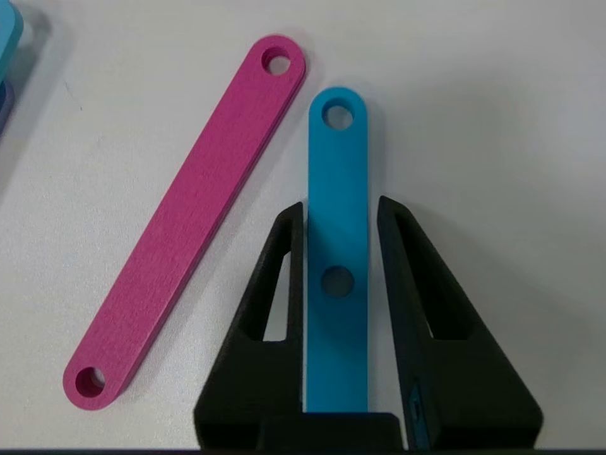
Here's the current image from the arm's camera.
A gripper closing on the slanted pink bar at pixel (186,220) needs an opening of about 1.9 centimeters.
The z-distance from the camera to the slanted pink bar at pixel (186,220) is 12.4 centimeters.
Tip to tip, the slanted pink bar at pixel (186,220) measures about 12.7 centimeters.
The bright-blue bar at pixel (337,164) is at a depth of 12.3 centimeters.
